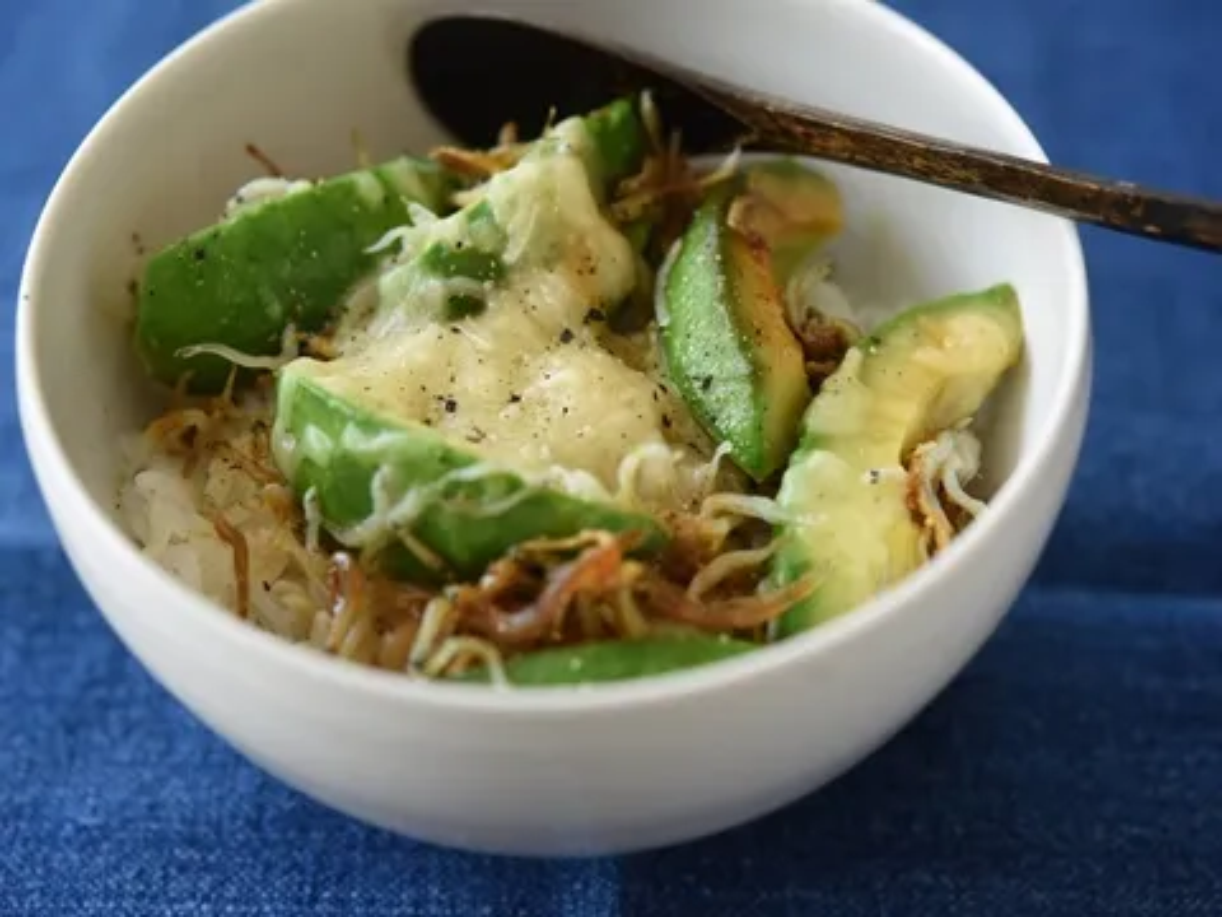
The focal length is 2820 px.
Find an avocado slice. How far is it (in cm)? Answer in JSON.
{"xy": [421, 490], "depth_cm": 32.7}
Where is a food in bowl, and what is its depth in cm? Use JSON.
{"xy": [548, 408], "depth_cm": 34.5}
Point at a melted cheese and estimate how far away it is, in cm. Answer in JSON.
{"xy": [528, 352], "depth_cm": 35.5}
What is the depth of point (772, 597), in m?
0.328
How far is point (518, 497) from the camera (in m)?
0.324
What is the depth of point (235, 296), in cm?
36.6
